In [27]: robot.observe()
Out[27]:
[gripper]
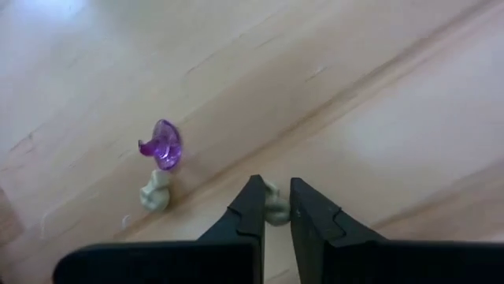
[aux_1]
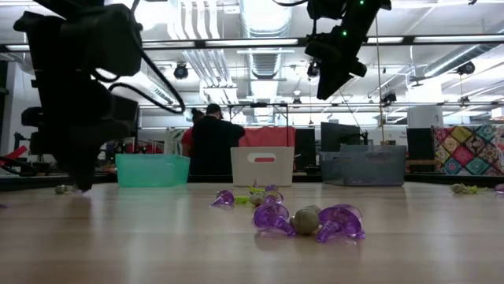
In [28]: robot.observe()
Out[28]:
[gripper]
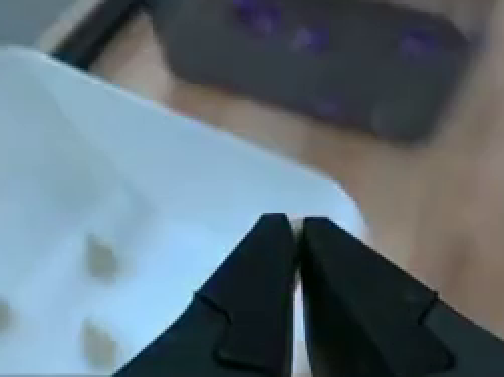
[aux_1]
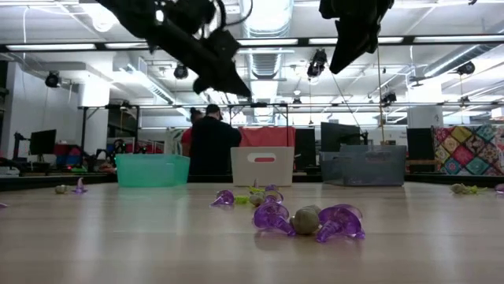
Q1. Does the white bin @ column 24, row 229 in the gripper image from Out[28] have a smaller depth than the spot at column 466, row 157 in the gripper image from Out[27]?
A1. no

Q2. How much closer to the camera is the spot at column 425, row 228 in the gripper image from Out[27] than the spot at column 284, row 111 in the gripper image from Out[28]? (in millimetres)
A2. 276 millimeters

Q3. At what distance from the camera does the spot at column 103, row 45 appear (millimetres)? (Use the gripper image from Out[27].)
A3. 130 millimeters

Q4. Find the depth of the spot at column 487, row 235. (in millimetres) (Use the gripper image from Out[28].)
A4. 339 millimeters

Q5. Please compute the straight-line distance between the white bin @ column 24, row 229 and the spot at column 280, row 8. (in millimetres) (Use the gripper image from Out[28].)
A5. 222 millimeters

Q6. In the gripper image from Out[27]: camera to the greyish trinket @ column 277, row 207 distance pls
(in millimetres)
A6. 116 millimeters

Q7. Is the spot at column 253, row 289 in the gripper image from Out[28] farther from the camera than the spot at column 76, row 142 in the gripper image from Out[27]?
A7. no

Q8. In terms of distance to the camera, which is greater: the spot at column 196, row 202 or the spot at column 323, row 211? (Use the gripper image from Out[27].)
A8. the spot at column 196, row 202

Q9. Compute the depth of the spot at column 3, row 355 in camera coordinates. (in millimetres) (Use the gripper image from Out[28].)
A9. 292 millimeters

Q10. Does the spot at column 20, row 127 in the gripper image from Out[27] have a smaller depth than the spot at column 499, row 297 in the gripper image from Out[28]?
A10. yes

